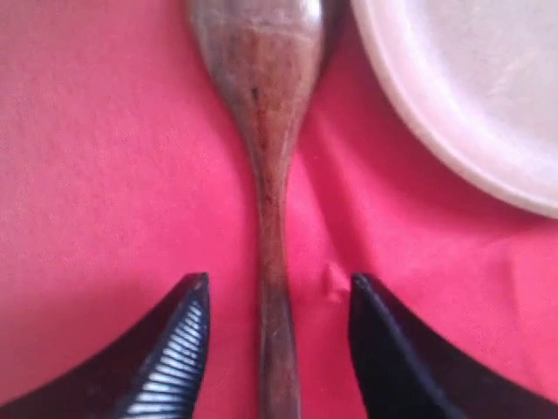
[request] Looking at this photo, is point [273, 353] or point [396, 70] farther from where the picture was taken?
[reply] point [273, 353]
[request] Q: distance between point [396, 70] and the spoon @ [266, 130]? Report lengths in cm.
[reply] 3.7 centimeters
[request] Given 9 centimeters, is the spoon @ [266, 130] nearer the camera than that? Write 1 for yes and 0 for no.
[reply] 0
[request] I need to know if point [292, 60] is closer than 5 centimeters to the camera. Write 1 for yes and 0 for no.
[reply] 0
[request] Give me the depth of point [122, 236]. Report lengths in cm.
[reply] 13.3 centimeters
